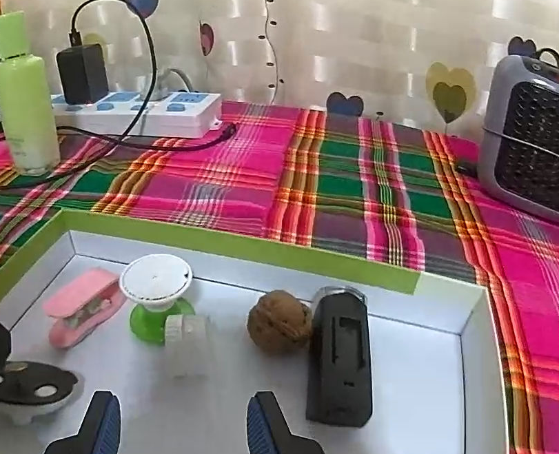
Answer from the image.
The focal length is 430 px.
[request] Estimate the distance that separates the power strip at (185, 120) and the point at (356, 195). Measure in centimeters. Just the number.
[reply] 17.7
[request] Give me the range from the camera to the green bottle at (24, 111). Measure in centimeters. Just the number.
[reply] 30.6
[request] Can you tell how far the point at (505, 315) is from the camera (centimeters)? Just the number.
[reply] 23.1
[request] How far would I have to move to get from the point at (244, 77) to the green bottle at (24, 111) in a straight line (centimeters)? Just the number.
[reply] 28.1
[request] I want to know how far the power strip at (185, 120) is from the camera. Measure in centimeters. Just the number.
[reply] 39.3
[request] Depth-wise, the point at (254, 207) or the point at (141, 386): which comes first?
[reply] point at (141, 386)
